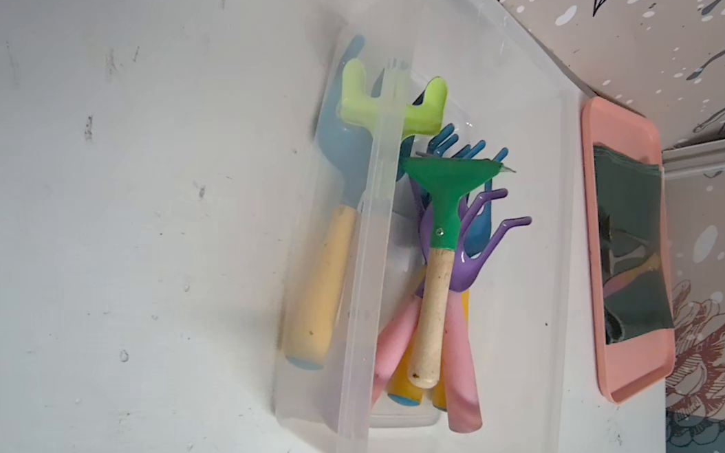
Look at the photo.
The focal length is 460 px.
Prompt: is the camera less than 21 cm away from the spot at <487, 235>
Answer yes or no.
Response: No.

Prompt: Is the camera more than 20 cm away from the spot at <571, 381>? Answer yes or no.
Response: Yes.

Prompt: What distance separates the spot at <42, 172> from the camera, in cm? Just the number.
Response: 22

